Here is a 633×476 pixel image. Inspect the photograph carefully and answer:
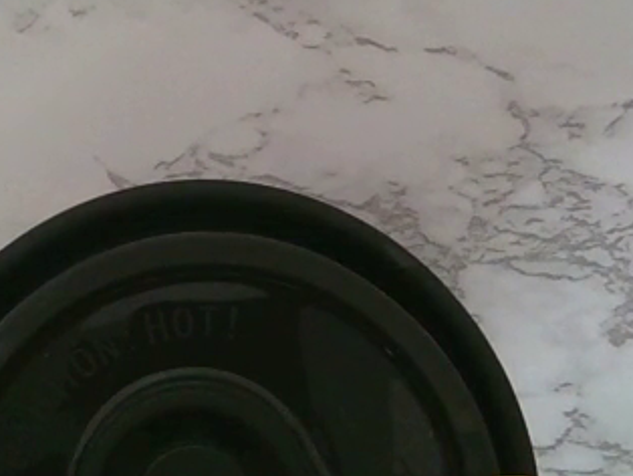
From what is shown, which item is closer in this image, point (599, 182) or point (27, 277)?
point (27, 277)

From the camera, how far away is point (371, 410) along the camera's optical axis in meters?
0.10

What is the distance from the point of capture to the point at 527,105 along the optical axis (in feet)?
0.59

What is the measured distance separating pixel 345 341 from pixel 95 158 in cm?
11.2

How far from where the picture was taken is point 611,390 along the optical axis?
0.17 m

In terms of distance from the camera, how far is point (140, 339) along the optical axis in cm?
9.4

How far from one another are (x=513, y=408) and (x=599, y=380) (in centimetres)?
8.0

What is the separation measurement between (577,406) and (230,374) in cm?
10.5

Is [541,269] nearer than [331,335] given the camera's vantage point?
No

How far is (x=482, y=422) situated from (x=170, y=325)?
0.128ft

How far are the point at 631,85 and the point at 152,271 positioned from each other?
12.4 centimetres

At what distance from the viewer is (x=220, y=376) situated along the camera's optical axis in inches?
3.72

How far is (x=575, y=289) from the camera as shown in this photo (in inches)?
6.97

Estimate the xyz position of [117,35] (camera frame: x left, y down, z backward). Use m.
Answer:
(0.049, -0.050, -0.189)

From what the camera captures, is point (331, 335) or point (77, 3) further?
point (77, 3)

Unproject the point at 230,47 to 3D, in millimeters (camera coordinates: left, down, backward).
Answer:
(20, -45, -186)

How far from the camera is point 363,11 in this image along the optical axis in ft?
0.60

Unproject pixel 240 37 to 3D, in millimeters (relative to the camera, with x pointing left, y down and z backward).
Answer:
(18, -48, -186)

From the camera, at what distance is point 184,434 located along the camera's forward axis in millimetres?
92

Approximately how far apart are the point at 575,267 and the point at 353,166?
5.1 centimetres

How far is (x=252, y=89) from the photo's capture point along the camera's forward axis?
7.30 inches
